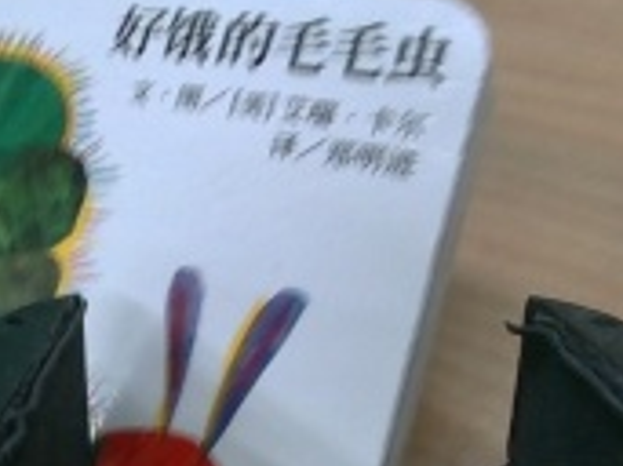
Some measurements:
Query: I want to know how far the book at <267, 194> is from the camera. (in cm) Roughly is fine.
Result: 11 cm
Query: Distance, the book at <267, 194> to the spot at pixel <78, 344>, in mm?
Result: 37 mm
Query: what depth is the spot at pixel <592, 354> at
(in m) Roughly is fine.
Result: 0.08 m
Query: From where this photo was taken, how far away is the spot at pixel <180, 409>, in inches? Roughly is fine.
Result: 4 in
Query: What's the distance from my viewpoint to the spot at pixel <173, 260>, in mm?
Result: 112 mm
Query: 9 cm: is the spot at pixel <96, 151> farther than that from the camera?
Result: yes
